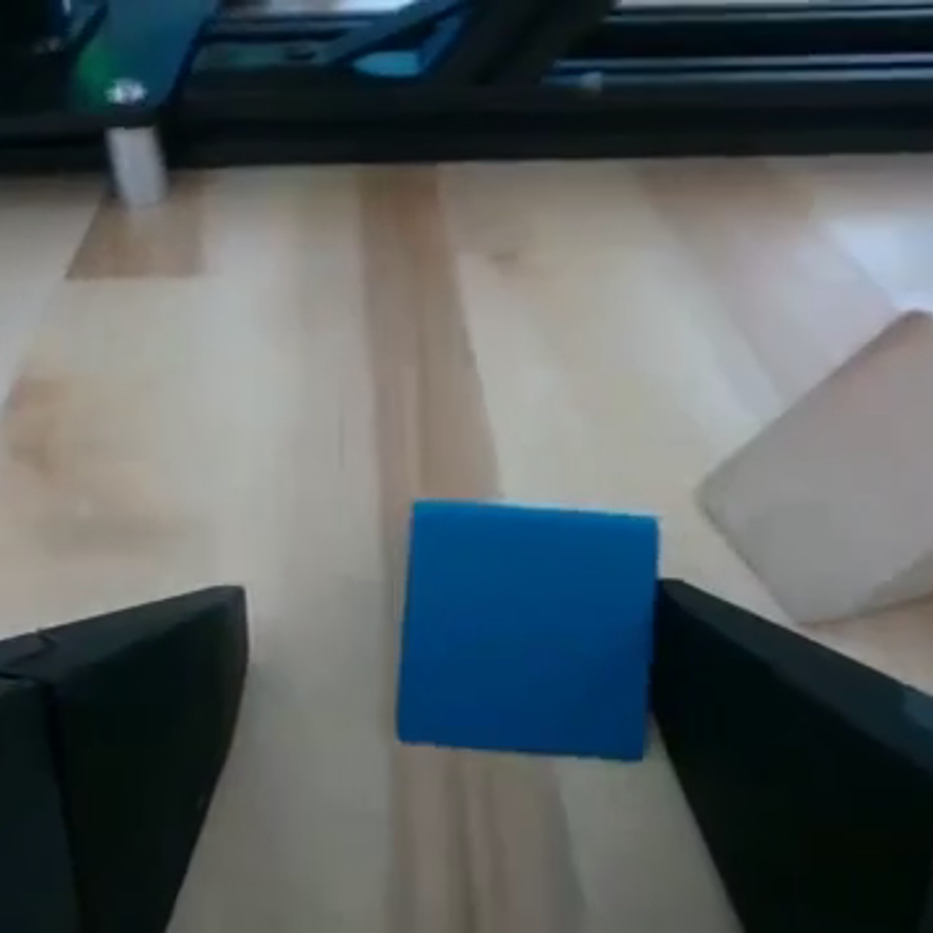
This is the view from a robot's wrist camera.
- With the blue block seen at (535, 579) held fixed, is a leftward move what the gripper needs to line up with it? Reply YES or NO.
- NO.
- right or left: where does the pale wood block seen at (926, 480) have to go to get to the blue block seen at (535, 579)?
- Left.
